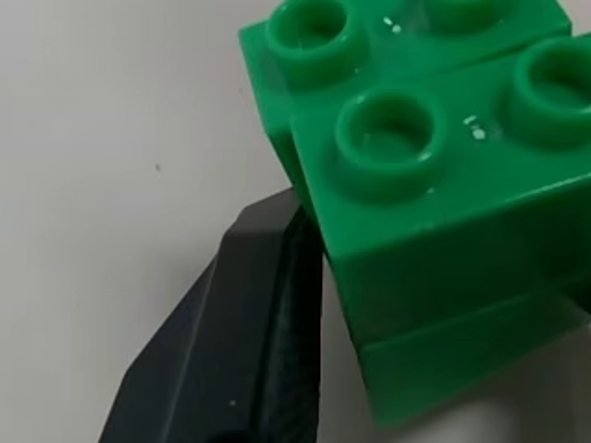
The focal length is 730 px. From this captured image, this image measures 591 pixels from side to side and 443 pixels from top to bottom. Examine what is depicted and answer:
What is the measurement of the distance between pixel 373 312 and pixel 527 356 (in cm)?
3.1

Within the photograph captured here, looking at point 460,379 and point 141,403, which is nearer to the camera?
point 141,403

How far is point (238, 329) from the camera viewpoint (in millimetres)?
72

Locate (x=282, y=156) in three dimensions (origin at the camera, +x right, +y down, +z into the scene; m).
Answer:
(-0.001, -0.007, 0.079)

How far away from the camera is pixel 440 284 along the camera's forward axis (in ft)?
0.25

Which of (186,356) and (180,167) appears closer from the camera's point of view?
(186,356)

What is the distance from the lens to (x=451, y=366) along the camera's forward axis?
0.295ft

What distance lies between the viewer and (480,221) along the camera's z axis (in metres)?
0.07

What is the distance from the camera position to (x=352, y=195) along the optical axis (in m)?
0.07

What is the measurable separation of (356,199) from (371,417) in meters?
0.04

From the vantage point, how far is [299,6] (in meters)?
0.08

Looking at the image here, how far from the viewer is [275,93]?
0.260ft

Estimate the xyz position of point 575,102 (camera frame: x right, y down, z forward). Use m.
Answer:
(0.028, -0.012, 0.071)

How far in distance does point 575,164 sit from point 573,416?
4.0 centimetres

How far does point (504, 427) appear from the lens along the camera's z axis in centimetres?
9.3

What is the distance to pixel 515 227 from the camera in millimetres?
70

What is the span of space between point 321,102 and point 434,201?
17 mm

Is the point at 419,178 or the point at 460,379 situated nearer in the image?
the point at 419,178

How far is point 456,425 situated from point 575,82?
47mm

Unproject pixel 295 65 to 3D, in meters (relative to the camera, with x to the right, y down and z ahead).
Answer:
(0.000, -0.016, 0.076)
